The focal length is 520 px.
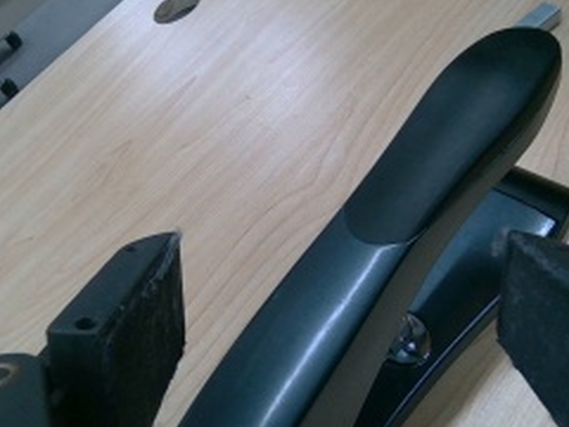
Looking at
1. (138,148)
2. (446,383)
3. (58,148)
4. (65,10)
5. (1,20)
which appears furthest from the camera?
(65,10)

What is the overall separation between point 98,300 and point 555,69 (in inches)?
6.18

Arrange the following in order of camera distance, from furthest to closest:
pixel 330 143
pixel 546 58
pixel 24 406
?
pixel 330 143
pixel 546 58
pixel 24 406

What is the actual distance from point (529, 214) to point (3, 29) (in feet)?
4.900

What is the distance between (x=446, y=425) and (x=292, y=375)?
0.092 m

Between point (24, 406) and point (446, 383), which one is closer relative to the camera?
point (24, 406)

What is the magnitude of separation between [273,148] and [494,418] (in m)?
0.202

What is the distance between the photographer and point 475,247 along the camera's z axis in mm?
225

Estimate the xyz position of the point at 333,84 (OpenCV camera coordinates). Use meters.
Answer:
(0.033, -0.086, 0.346)

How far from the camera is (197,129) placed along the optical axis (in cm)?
37.0

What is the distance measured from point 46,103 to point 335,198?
1.032ft

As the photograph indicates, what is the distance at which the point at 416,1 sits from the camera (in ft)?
1.203

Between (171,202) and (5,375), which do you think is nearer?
(5,375)

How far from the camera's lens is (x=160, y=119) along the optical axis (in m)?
0.393

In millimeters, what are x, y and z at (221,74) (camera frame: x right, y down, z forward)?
(-48, -105, 398)

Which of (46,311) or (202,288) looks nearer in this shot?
(202,288)

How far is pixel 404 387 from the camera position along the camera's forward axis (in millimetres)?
203

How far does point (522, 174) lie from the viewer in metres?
0.242

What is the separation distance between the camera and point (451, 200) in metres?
0.156

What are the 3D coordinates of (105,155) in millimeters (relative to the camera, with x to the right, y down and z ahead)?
(-135, -43, 391)

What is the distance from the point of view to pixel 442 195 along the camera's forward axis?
15.5 cm

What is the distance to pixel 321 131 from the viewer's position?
1.065 feet

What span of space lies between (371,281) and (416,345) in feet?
0.244
